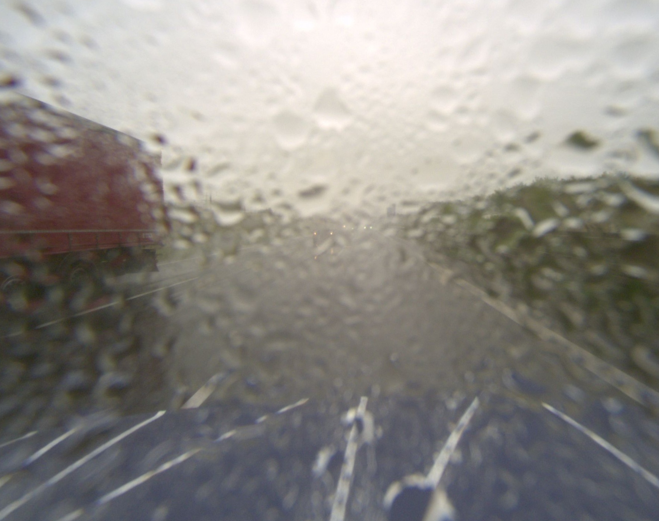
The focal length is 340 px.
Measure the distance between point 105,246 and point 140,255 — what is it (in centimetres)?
212

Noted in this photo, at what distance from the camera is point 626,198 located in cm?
4799

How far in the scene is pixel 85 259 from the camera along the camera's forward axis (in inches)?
327

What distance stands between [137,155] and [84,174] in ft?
6.36

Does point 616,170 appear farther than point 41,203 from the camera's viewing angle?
Yes

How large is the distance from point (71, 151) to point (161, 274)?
4200mm

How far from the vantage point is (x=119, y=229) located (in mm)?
8878

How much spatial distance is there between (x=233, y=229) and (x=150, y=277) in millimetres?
33986

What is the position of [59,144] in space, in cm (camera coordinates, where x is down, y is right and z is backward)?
(-236, -531, -724)

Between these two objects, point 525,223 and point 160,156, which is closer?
point 160,156

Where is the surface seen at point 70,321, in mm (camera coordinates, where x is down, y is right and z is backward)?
(1022, -4485, -6681)

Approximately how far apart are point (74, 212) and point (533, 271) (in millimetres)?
11311

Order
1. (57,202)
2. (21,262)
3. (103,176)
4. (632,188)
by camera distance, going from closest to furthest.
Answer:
(21,262)
(57,202)
(103,176)
(632,188)

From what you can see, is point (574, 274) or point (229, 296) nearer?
point (574, 274)

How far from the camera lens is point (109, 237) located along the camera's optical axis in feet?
28.1

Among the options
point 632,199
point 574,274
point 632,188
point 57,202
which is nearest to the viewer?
point 574,274

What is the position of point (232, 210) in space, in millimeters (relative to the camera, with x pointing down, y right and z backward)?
(-8422, -15373, -57322)

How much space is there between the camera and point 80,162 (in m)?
7.73

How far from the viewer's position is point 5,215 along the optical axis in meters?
6.33

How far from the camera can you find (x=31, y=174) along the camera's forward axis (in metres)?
6.73

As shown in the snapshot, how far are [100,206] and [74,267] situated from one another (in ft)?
5.18

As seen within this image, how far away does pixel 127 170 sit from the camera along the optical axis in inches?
358

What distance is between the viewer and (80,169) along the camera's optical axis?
7.75 meters
